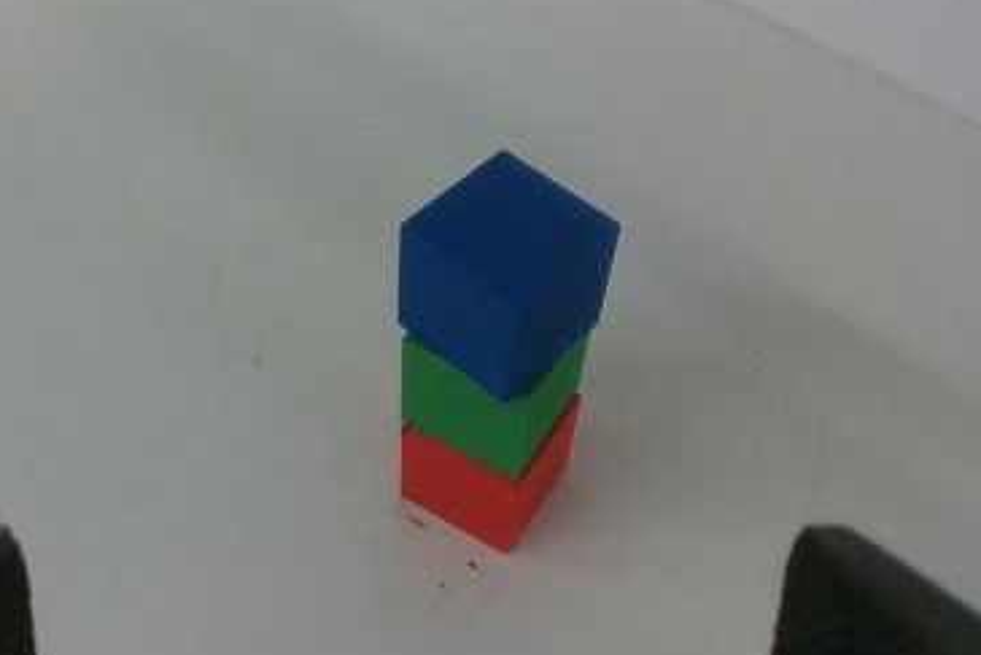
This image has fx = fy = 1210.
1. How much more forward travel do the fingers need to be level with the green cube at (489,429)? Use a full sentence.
The remaining forward travel before the fingers are even with the green cube at (489,429) is 27.6 centimetres.
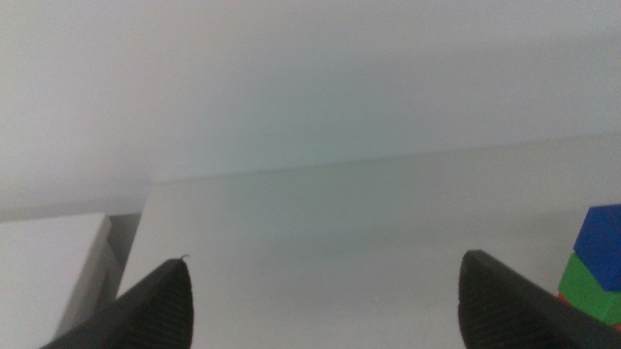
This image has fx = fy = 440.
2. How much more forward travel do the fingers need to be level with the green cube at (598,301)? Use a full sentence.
The remaining forward travel before the fingers are even with the green cube at (598,301) is 20.6 centimetres.
